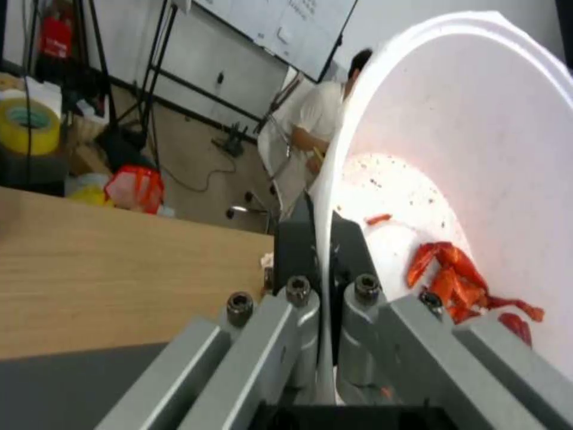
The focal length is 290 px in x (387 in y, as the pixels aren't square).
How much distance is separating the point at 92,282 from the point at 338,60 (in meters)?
3.256

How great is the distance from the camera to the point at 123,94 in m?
2.580

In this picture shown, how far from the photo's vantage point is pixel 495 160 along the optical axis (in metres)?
0.212

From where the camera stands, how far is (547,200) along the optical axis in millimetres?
201

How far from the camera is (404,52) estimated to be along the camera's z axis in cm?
14.6

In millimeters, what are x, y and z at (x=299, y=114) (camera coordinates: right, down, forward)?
(101, -538, 2053)

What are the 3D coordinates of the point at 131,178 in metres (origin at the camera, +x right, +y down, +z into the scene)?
(-0.770, -0.144, 1.446)

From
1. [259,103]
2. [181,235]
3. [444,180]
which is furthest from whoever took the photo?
[259,103]

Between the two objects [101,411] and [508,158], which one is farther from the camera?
[101,411]

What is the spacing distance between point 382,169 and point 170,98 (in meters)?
2.998

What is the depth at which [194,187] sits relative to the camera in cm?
239.7

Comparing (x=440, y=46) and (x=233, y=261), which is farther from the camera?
(x=233, y=261)

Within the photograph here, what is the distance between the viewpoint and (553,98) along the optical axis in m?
0.176

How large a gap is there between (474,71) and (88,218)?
641 millimetres

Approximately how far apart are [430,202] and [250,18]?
111.00 inches

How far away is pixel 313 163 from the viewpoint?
189.6 centimetres

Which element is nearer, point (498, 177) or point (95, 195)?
point (498, 177)

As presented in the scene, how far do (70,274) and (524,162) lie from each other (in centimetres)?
60.5

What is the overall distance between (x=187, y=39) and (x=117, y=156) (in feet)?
4.199

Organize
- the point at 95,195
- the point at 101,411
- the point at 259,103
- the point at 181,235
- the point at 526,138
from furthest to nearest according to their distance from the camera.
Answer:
the point at 259,103, the point at 95,195, the point at 181,235, the point at 101,411, the point at 526,138

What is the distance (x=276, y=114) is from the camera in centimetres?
213.7

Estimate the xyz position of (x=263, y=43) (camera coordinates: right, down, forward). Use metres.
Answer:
(-0.215, -1.263, 2.831)

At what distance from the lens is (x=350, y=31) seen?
10.354ft
